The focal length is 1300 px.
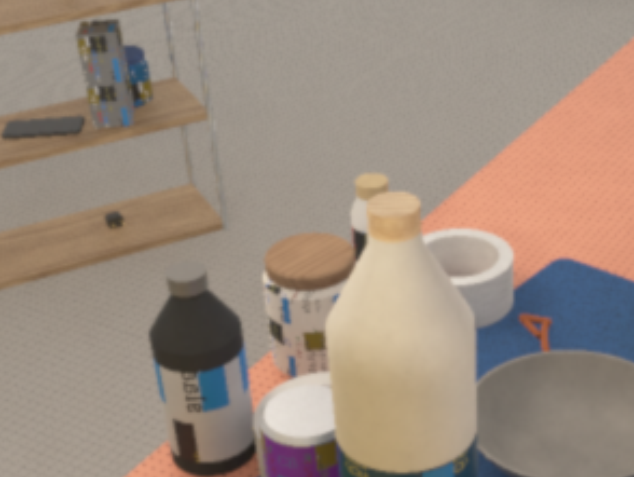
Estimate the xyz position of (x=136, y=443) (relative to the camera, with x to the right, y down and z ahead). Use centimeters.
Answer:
(-29.1, 33.2, 212.0)

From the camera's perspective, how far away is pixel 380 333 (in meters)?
0.73

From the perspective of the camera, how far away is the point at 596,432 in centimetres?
101.6

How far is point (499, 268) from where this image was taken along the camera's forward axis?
1.16 m

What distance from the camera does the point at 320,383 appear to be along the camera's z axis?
3.386 ft

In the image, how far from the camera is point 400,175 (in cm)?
287.5

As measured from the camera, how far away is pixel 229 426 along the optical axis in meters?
1.00

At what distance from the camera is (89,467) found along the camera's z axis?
6.815 ft

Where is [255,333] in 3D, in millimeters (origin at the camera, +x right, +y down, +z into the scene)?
(-111, 172, 2374)

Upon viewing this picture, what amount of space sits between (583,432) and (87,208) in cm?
197.8

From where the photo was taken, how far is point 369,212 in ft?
2.36

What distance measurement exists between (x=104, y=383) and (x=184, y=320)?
1353 mm

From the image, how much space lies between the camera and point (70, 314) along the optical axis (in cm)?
248.4

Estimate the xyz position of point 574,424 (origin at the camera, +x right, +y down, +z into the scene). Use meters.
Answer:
(0.207, 0.149, 1.028)
